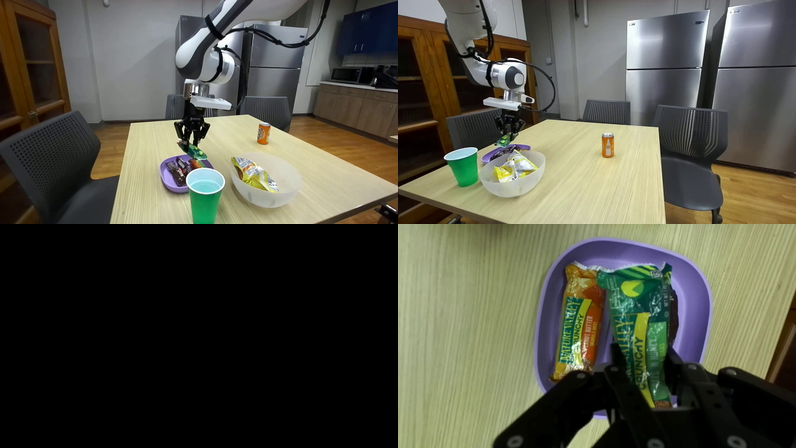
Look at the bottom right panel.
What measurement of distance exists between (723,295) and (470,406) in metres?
0.321

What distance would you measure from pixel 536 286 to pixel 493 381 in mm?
113

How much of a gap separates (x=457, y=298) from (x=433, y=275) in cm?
2.8

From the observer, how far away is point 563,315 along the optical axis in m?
0.224

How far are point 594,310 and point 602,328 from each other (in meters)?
0.032

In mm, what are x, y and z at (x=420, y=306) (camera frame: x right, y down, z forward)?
(-173, -25, 219)

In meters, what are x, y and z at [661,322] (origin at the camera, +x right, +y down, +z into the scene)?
(0.040, -0.007, 0.145)

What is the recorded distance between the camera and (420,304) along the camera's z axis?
0.717 feet

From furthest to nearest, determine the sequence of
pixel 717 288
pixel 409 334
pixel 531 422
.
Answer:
pixel 717 288 → pixel 409 334 → pixel 531 422

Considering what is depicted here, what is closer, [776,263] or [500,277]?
[500,277]

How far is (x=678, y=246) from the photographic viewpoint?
0.260 metres

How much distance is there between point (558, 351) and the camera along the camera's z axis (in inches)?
9.03

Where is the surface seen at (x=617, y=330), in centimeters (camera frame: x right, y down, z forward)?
(1.2, -0.2, 14.8)

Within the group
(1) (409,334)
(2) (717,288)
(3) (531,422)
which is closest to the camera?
(3) (531,422)

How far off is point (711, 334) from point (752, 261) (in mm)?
102

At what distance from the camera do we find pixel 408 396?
23.1 cm

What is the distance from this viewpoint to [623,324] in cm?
14.6

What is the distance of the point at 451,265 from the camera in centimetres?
21.8

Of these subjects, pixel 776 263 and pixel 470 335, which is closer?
pixel 470 335

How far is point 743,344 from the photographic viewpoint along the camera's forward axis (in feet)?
0.980

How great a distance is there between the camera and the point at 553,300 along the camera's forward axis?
0.234 m

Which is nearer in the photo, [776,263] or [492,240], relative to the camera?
[492,240]

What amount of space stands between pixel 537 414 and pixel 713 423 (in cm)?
6.6
